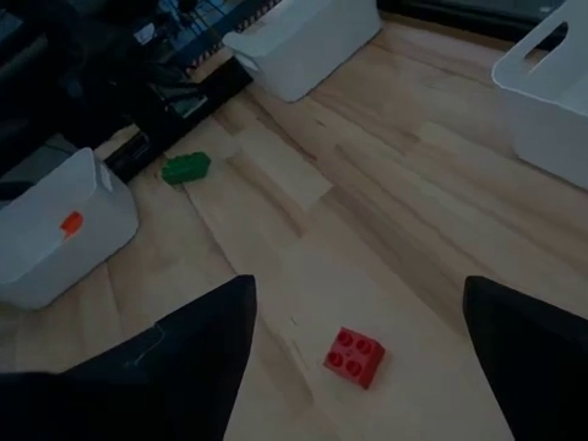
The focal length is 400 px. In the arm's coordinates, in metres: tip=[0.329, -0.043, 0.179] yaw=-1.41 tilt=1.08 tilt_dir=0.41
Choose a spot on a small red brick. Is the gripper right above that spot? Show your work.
Small red brick: pixel (353, 355)
Going straight down, the gripper lands at: (476, 424)
Gap right in the picture ≈ -0.072 m
Gap up in the picture ≈ 0.047 m
Picture right, in the arm's axes = (cos(yaw), sin(yaw)) = (cos(-1.41), sin(-1.41)) = (0.160, -0.987)
Picture up, in the arm's axes = (-sin(yaw), cos(yaw)) = (0.987, 0.160)
Move = gap right * picture right + gap up * picture up = -0.072 * (0.160, -0.987) + 0.047 * (0.987, 0.160) = (0.035, 0.079) m
Goal = tip + move = (0.329, -0.043) + (0.035, 0.079) = (0.364, 0.036) m
Length of the move = sqrt(0.035^2 + 0.079^2) = 0.086 m
Lined up (within 0.02 m)? 0.086 >= 0.02, so no
